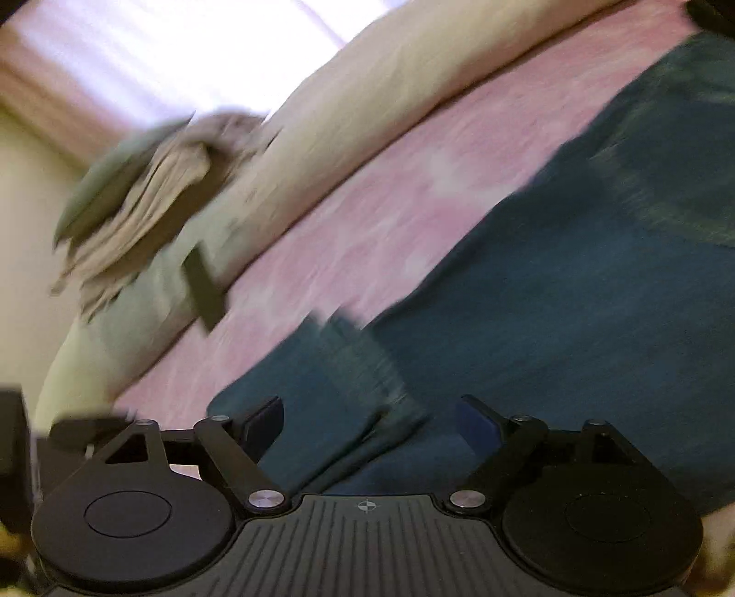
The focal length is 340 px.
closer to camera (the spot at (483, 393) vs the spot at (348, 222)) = spot at (483, 393)
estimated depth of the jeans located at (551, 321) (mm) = 186
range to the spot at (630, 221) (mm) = 165
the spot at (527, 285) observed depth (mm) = 207
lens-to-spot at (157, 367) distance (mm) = 716
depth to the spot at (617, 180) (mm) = 177
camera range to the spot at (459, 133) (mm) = 382
